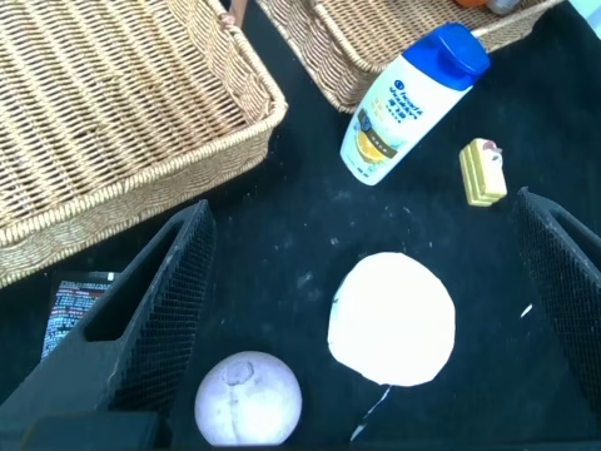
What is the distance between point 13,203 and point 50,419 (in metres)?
0.286

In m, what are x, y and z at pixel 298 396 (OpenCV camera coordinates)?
(-0.001, 0.113, 0.267)

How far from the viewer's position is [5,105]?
0.320 metres

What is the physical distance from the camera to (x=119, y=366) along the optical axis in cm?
7.4

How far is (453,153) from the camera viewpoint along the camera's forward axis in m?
0.443

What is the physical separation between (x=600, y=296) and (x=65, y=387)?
0.337ft

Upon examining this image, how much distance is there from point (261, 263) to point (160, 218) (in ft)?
0.284

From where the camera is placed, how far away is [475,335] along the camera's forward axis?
368 millimetres

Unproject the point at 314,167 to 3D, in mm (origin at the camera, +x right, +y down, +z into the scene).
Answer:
(14, -55, 385)

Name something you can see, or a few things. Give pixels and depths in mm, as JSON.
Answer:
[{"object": "pinkish-mauve bun", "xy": [248, 400], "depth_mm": 251}, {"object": "round white dish", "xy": [391, 317], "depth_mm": 311}]

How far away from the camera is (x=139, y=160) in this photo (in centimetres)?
33.4

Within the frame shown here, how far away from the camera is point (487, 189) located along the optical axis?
0.398 metres

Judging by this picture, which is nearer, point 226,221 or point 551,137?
point 226,221

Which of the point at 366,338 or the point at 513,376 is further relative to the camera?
the point at 513,376

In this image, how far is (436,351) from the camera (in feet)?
1.021

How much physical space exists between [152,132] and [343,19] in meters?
0.262

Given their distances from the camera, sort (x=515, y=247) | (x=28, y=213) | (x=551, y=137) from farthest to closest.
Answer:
1. (x=551, y=137)
2. (x=515, y=247)
3. (x=28, y=213)

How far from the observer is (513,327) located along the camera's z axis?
0.382 metres
